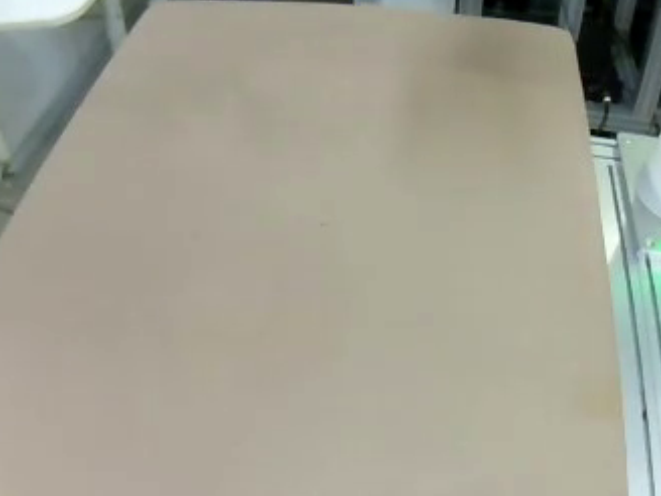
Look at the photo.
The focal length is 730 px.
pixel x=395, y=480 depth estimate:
20.3 in
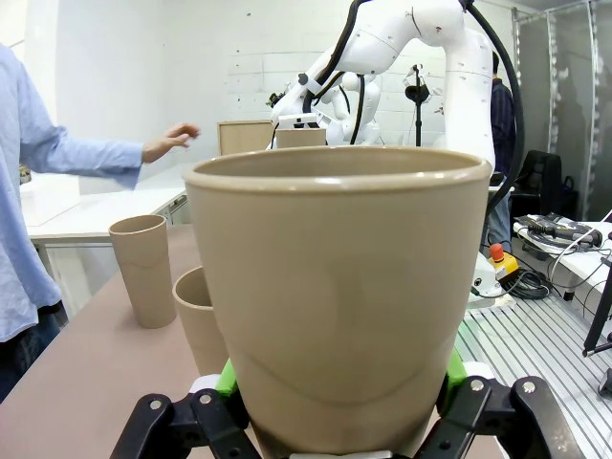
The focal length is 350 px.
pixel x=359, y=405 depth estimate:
3.4 in
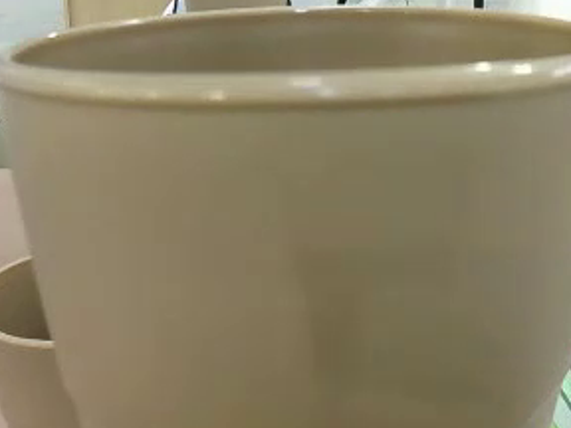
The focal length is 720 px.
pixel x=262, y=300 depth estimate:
2.7 in
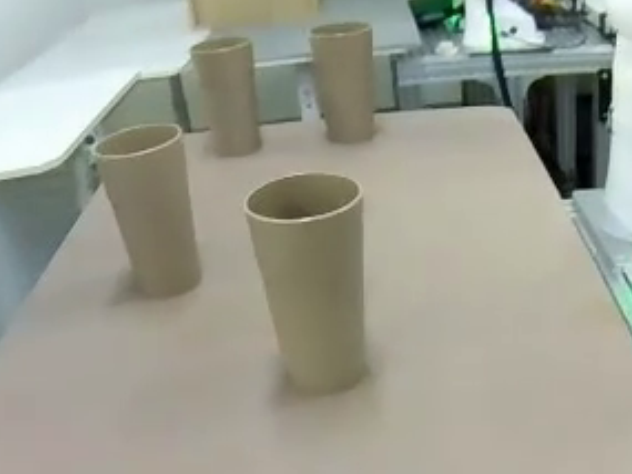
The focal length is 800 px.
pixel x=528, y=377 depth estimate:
24.4 in
